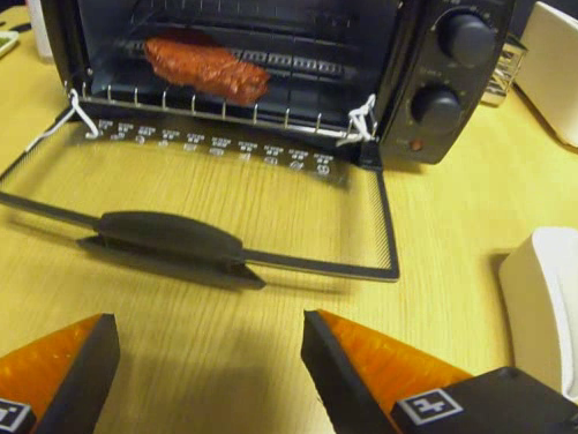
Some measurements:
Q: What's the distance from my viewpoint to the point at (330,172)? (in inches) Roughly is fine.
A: 12 in
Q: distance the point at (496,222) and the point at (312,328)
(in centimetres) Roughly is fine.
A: 23 cm
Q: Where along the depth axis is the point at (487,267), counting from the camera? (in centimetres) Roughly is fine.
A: 26 cm
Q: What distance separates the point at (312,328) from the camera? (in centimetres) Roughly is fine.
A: 15 cm
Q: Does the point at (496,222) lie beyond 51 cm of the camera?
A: no
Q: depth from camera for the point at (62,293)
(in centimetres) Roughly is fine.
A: 20 cm
